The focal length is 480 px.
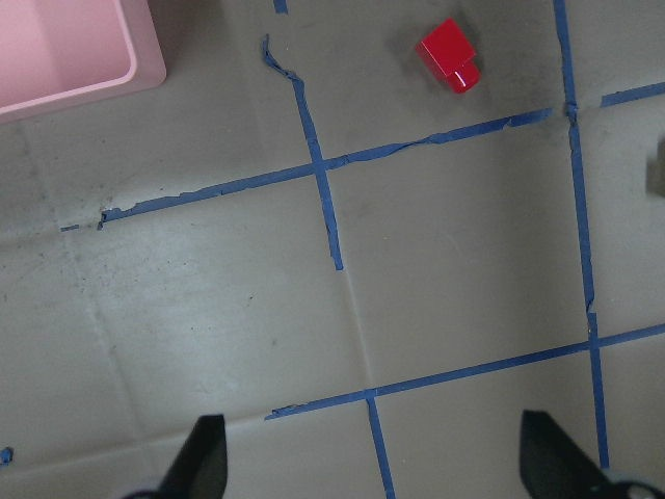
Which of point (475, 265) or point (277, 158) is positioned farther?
point (475, 265)

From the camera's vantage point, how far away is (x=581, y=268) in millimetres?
480

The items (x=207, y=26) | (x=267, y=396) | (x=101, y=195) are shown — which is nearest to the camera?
(x=207, y=26)

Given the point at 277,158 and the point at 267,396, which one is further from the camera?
the point at 267,396

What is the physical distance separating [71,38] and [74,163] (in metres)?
0.107

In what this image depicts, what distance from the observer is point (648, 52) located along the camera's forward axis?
0.433m

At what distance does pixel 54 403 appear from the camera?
0.495 metres

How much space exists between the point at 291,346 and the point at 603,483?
0.396 m

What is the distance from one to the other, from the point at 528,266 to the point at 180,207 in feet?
1.125

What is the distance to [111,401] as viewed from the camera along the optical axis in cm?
49.7

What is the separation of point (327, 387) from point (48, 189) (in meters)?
0.331

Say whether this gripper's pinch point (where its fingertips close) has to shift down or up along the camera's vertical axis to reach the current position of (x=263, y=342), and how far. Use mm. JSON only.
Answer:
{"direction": "down", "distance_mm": 37}

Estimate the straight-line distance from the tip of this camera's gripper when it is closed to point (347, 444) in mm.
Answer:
389

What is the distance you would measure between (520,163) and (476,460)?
323 mm

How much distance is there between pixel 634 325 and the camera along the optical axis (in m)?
0.496

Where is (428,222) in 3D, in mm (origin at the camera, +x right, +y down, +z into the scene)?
(87, -22, 463)

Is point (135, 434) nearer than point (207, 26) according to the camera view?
No

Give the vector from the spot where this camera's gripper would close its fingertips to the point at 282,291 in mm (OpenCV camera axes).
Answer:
(-67, -15, 315)

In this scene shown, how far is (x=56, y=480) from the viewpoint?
51.6 cm

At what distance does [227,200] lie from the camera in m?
0.452

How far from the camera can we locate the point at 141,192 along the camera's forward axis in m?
0.448

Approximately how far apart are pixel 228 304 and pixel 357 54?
26.5 centimetres

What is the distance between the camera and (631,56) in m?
0.433

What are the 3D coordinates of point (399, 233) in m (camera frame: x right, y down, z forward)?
(0.059, -0.012, 0.465)

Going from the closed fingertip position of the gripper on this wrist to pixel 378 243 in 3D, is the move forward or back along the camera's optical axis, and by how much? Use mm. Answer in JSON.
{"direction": "forward", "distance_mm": 307}

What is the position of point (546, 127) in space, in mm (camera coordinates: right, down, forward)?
(193, -111, 446)

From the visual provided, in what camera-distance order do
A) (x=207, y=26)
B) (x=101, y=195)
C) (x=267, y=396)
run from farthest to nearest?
(x=267, y=396), (x=101, y=195), (x=207, y=26)
